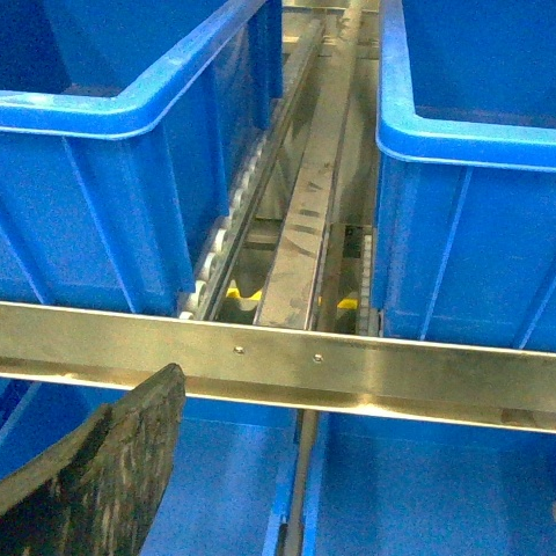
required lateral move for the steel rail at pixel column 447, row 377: right
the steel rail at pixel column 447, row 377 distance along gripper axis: 0.158 m
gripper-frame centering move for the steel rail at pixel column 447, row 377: right by 0.069 m / down by 0.138 m
